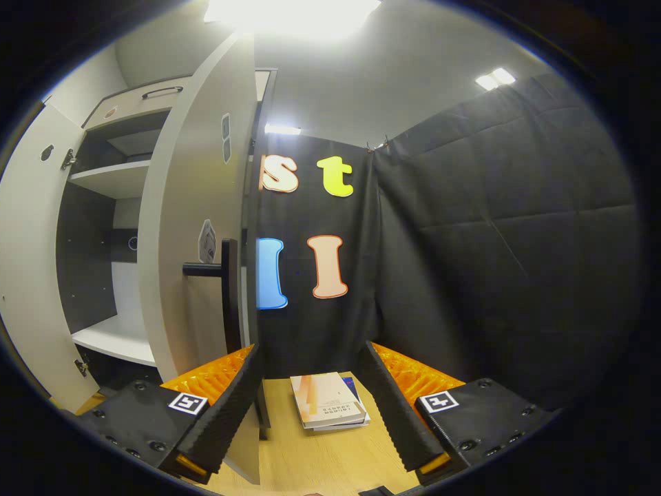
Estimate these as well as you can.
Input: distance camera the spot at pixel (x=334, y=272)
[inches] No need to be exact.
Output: Approximately 39in.
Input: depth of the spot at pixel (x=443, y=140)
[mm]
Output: Approximately 744mm.
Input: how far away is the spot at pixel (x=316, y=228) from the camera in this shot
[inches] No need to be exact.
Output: Approximately 38in.
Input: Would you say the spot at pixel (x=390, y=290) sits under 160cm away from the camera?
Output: Yes.
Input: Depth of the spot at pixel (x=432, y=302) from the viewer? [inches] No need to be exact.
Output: Approximately 31in.
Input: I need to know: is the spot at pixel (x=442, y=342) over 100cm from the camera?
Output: No.
